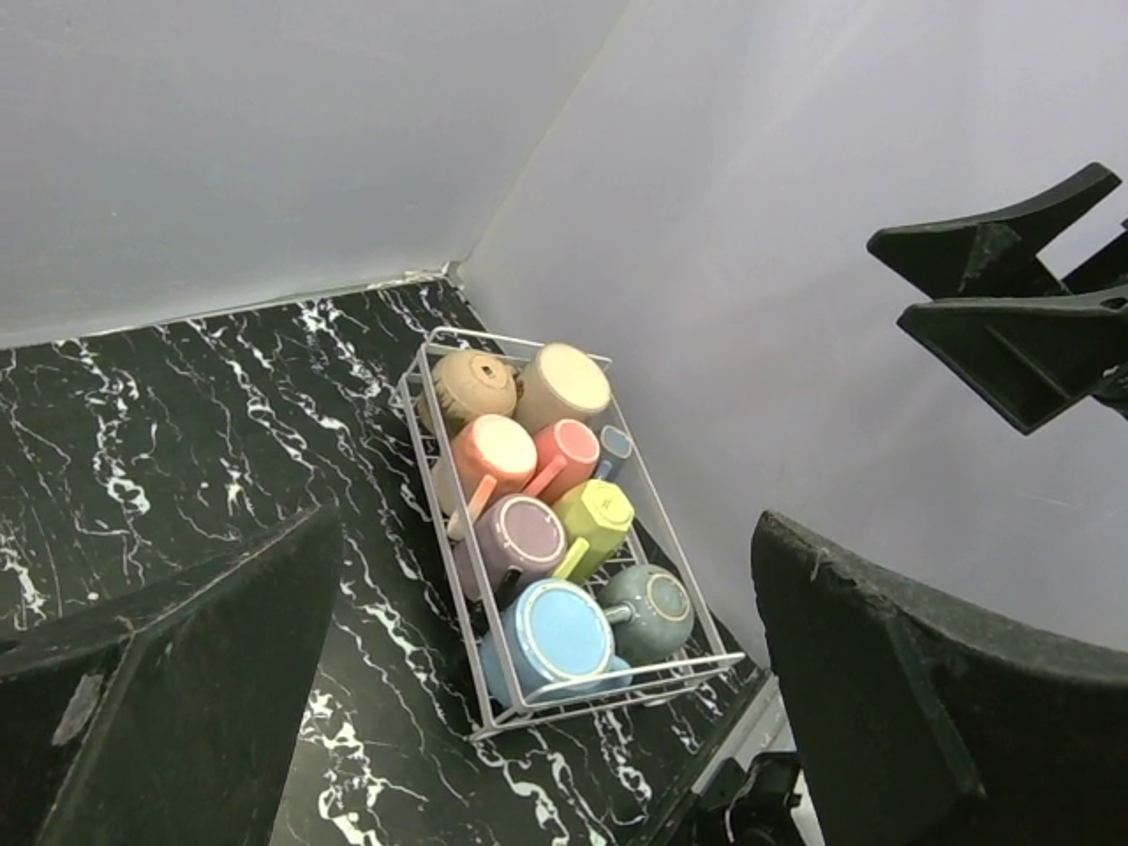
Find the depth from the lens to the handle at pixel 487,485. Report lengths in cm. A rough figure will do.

67 cm.

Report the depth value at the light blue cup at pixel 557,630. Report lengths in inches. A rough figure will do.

24 in.

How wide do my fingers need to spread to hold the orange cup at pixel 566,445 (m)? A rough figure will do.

0.06 m.

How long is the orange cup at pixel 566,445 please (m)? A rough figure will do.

0.09 m.

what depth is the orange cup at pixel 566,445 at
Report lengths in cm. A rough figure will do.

73 cm.

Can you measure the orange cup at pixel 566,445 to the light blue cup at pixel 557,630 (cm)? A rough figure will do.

20 cm.

